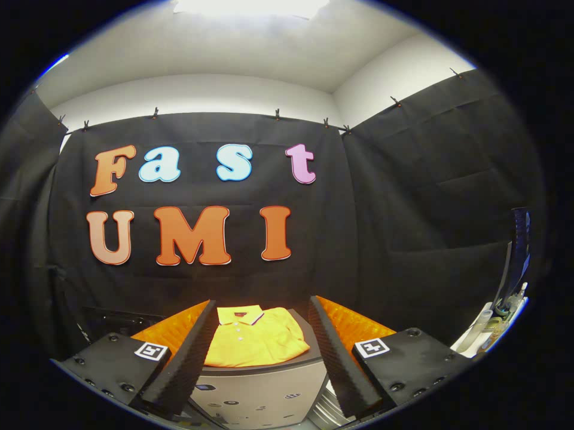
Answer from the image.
Where in the image can you see a folded yellow polo shirt? Not visible? Then just say "null".
<254, 340>
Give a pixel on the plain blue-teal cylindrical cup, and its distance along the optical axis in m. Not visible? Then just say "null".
null
I need the actual distance from the spot at <256, 294> to the spot at <203, 140>, not the on-screen one. Measure in m. No need to be exact. Digits only.
1.06
distance from camera to the spot at <280, 159>? Measure in m. No need to be exact. Digits only.
1.14
